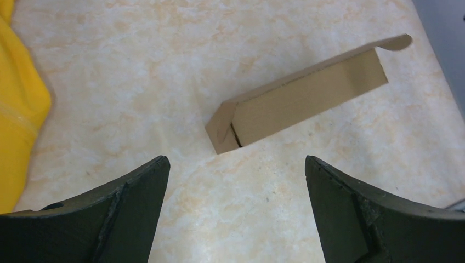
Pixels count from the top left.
Left of the end effector or right of it, where's the cardboard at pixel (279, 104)?
Answer:
right
Determine if the end effector, advanced 23 centimetres along its pointing direction, would still be short of the cardboard. Yes or no?
Answer:
no
